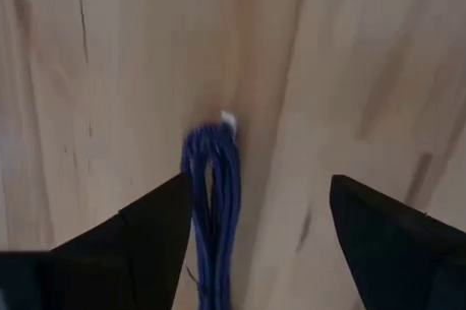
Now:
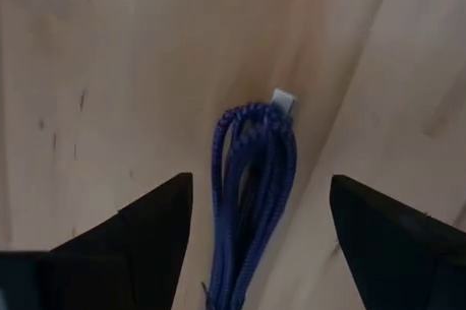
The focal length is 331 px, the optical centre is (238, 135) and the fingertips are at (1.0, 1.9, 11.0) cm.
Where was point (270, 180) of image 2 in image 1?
[223, 187]
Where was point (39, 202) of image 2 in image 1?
[70, 209]
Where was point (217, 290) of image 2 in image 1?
[202, 277]
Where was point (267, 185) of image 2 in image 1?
[222, 190]
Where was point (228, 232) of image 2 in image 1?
[199, 228]
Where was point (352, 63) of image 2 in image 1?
[283, 79]
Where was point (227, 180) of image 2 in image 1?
[195, 187]
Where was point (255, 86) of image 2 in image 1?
[210, 108]
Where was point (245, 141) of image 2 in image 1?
[203, 157]
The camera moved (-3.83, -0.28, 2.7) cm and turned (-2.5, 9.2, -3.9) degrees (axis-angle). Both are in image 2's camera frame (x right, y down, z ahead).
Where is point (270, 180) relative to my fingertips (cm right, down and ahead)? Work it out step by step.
Same point in image 1: (223, 187)
Lens distortion: small
Without the rotation = (223, 187) rotated by (2.5, -9.2, 3.9) degrees = (166, 170)
Shift in x = 166 - 270 = -104 px
Pixels from centre = 166 - 238 = -72 px
Depth = (focal length × move right - pixels from centre × move ahead) / shift = (331 × (-3.83) - (-72) × 2.7) / (-104) = (-1267.73 - (-194.4)) / (-104) = -1073.33 / (-104) = 10.3 cm
Right of the camera = (x - centre x) × depth / focal length = (270 - 238) × 10.3 / 331 = 1.0 cm
Down from the camera = (y - centre y) × depth / focal length = (180 - 135) × 10.3 / 331 = 1.4 cm
From the fingertips = (right, down, depth) - fingertips = (1.0, 1.4, 10.3) - (1.0, 1.9, 11.0) = (0.0, -0.5, -0.7) cm
Is that point where the fingertips would close? yes
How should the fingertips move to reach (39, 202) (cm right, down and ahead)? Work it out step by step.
Same point in image 1: (70, 209)
Lens distortion: small
Without the rotation = (70, 209) rotated by (2.5, -9.2, 3.9) degrees = (-6, 186)
Shift in x = -6 - 39 = -45 px
Pixels from centre = -6 - 238 = -244 px
Depth = (focal length × move right - pixels from centre × move ahead) / shift = (331 × (-3.83) - (-244) × 2.7) / (-45) = (-1267.73 - (-658.8)) / (-45) = -608.93 / (-45) = 13.5 cm
Right of the camera = (x - centre x) × depth / focal length = (39 - 238) × 13.5 / 331 = -8.1 cm
Down from the camera = (y - centre y) × depth / focal length = (202 - 135) × 13.5 / 331 = 2.7 cm
From the fingertips = (right, down, depth) - fingertips = (-8.1, 2.7, 13.5) - (1.0, 1.9, 11.0) = (-9.1, 0.8, 2.5) cm
Is that point where the fingertips would close? no
